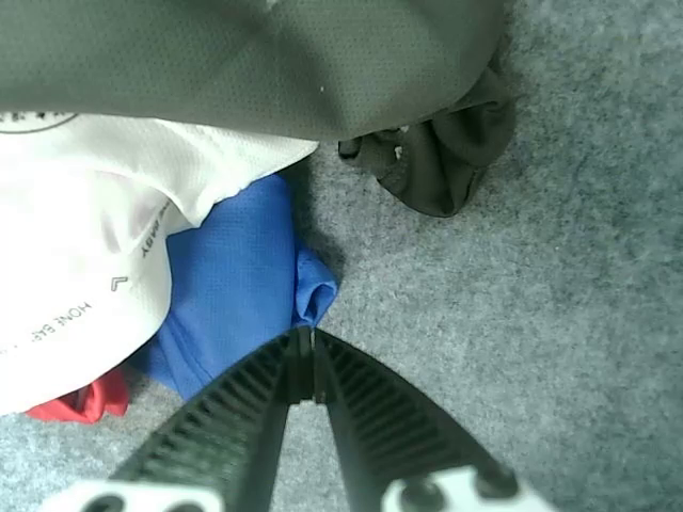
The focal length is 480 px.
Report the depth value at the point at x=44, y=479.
9.3 in
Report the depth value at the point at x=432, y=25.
5.1 in
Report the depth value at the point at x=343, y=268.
8.0 in
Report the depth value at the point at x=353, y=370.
4.3 in
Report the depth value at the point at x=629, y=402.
7.9 in
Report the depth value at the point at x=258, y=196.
6.5 in
